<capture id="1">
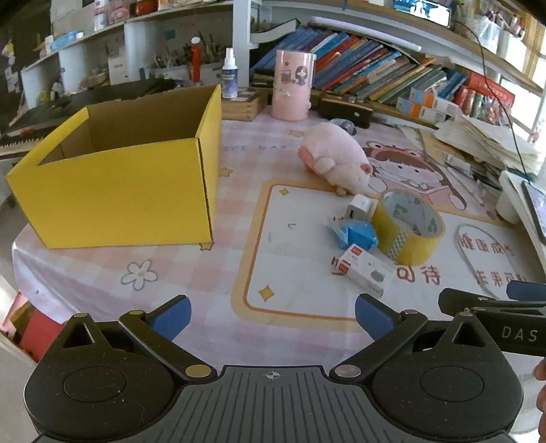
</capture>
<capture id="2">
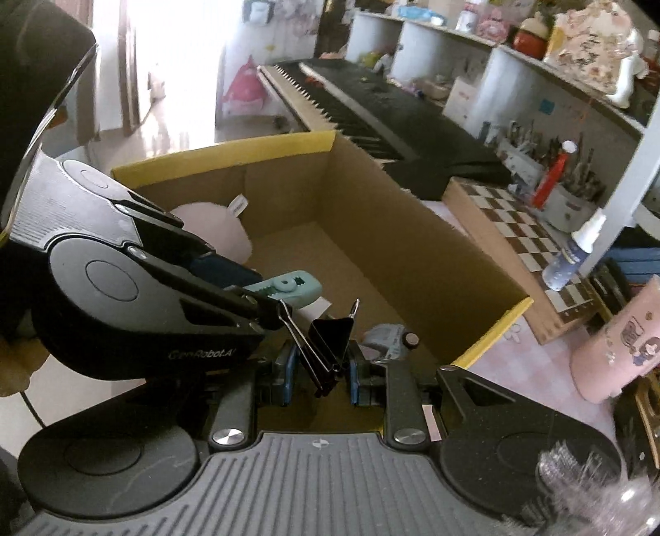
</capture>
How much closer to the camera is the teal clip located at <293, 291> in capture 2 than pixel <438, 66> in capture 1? 306 millimetres
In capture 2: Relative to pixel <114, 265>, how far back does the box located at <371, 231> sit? 207 millimetres
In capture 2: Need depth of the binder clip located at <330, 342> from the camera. 121 millimetres
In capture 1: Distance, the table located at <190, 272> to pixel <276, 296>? 85 millimetres
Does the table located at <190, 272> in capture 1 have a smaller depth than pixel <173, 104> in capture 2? yes
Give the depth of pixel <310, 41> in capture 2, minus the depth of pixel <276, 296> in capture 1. 1627 millimetres
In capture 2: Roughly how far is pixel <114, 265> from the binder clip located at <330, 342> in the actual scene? 84 millimetres
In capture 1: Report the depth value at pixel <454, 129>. 520 millimetres
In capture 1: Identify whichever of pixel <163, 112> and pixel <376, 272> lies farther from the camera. pixel <163, 112>
